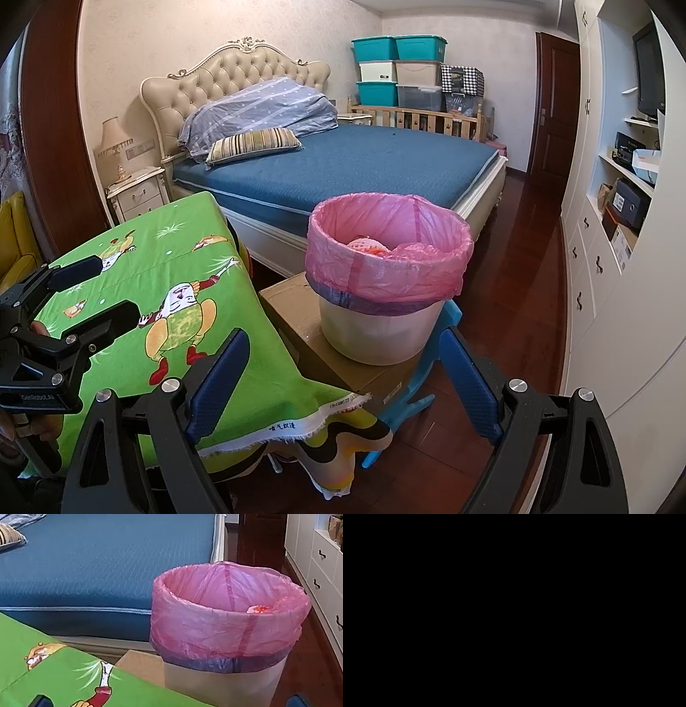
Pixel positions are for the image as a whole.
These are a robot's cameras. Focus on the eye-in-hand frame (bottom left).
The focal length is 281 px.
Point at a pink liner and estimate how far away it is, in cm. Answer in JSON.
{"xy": [227, 634], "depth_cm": 33.4}
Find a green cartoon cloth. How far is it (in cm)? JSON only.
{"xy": [9, 699], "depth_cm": 24.4}
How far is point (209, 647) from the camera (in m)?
0.347
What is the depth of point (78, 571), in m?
0.886
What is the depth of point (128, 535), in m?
1.245
